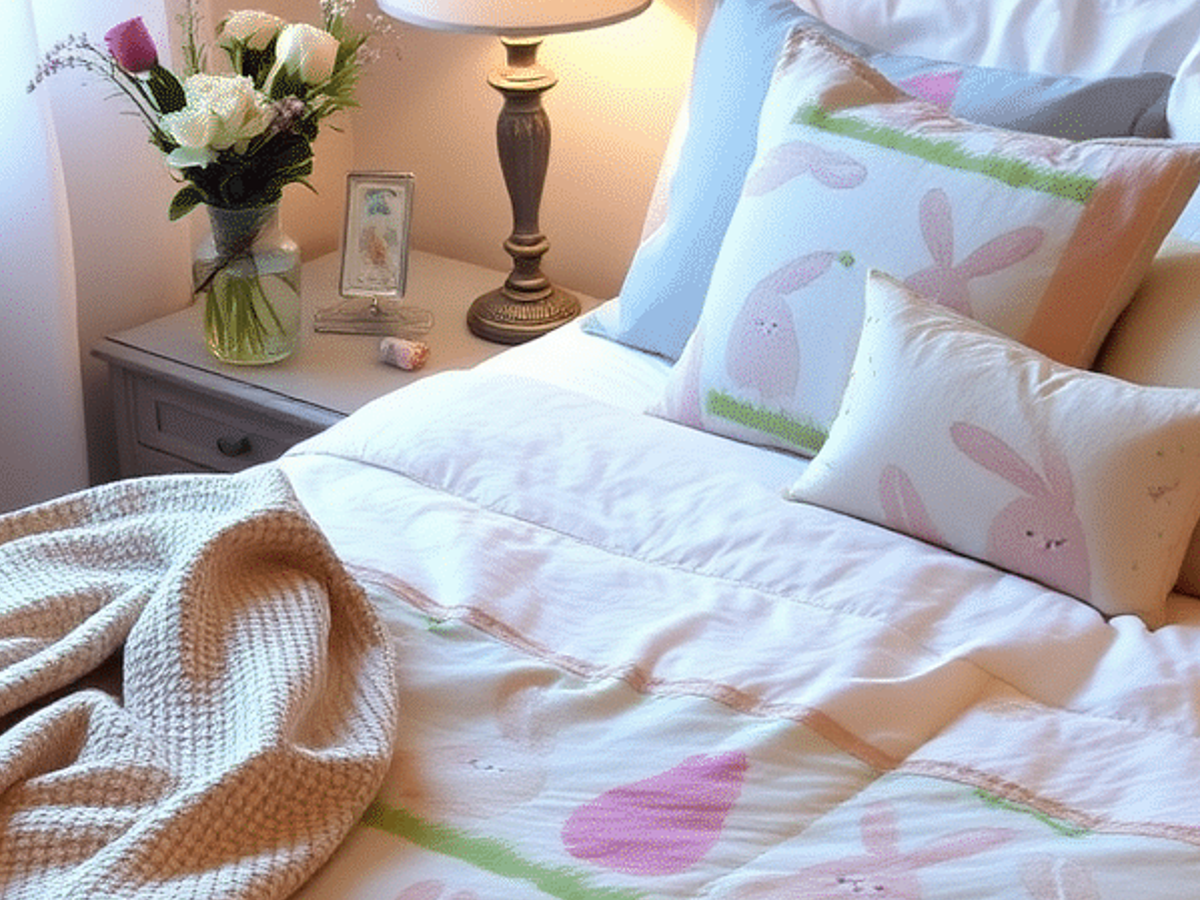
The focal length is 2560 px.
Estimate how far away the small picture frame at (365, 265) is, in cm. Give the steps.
Opposite edges: (371, 172), (371, 336)
Physical size ≈ 20.8 cm
Size in pixels = 336 − 172 = 164 px
Distance = focal length × physical size / size in pixels = 2560 × 20.8 / 164 = 324.7 cm
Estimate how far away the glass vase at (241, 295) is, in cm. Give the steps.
Opposite edges: (244, 207), (251, 367)
Physical size ≈ 19.3 cm
Size in pixels = √((251 − 244)² + (367 − 207)²) = 160 px
Distance = focal length × physical size / size in pixels = 2560 × 19.3 / 160 = 308.8 cm
